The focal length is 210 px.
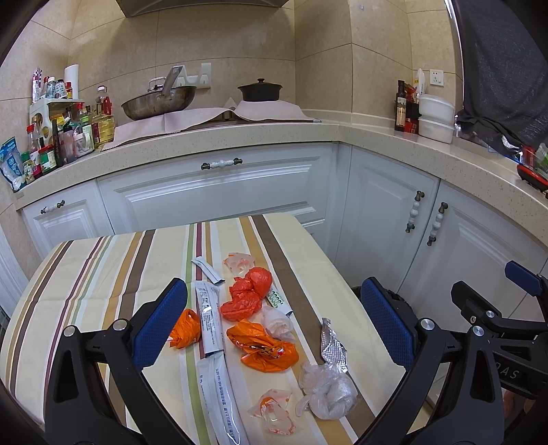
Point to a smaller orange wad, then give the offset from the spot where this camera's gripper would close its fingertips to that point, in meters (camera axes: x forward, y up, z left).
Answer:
(187, 327), offset (0.096, -0.099, 0.110)

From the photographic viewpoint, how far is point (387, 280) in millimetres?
609

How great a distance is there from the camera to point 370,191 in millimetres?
628

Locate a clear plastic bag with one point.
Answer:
(327, 385)

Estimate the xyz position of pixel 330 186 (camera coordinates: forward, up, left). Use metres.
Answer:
(0.783, 0.134, -0.212)

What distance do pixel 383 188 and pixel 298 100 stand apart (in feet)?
2.63

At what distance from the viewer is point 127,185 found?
0.50m

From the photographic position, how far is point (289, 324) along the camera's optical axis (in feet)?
0.77

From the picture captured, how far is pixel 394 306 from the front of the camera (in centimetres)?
7.7

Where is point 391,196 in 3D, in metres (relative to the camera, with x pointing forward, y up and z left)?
(0.545, 0.072, -0.338)

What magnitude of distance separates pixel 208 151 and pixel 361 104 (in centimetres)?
64.2

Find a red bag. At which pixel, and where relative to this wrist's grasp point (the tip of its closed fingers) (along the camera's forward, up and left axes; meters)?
(250, 295), offset (0.150, -0.068, 0.034)

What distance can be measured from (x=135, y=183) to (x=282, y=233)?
438 millimetres

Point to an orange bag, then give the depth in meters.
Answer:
(264, 346), 0.201 meters

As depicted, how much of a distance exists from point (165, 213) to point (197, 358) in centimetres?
47.8

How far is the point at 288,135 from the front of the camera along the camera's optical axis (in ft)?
1.97

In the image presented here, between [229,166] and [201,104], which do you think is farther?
[201,104]

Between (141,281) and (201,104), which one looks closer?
(141,281)

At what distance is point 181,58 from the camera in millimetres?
760

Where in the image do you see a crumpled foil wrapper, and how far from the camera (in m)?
(331, 344), 0.225 m

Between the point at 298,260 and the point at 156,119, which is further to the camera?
the point at 156,119

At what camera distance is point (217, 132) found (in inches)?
20.43
